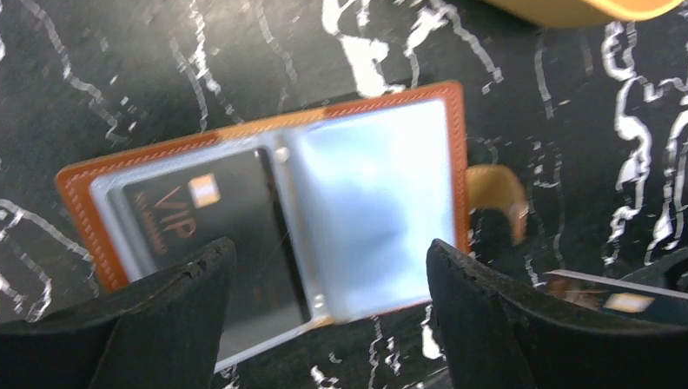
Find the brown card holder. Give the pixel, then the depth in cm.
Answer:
(87, 192), 13.0 cm

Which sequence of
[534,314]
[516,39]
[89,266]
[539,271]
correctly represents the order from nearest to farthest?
[534,314] → [89,266] → [516,39] → [539,271]

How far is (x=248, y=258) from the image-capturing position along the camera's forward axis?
15.2 cm

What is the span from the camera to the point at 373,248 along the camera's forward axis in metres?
0.169

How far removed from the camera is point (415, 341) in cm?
21.3

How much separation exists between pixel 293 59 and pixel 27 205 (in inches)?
4.43

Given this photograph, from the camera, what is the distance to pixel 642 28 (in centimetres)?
19.8

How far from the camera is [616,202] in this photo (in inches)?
9.10

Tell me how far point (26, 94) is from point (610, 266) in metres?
0.319

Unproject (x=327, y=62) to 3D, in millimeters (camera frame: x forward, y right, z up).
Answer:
(152, -7, 53)

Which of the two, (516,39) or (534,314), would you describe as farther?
(516,39)

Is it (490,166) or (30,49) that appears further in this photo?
(490,166)

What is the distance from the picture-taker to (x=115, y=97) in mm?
132

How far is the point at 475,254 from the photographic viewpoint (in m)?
0.208

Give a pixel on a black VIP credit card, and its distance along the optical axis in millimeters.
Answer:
(204, 227), 142 millimeters

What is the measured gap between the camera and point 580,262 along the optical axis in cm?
23.7

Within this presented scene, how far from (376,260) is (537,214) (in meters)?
0.105

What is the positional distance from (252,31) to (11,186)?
103mm

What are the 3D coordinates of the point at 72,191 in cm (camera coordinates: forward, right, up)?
(12.9, -9.6, 0.1)
